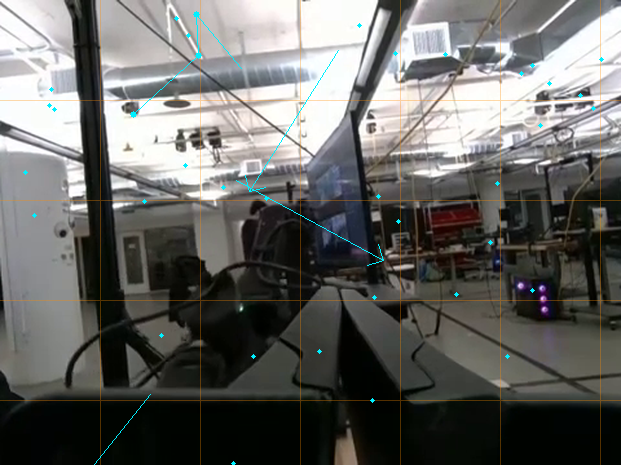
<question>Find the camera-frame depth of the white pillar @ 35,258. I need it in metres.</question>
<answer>3.54 m</answer>
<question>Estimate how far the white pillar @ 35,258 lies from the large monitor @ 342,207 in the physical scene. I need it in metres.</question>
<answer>3.34 m</answer>
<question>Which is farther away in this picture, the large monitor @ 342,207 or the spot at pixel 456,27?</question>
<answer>the spot at pixel 456,27</answer>
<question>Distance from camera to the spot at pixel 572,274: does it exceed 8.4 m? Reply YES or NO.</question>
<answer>NO</answer>
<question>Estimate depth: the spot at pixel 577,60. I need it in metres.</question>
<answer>4.31 m</answer>
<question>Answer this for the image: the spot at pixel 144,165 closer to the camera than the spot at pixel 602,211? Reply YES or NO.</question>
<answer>NO</answer>
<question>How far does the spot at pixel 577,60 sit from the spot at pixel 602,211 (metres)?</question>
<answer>1.56 m</answer>
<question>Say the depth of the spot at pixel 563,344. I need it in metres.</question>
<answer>3.73 m</answer>
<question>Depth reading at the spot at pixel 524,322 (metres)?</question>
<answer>4.50 m</answer>
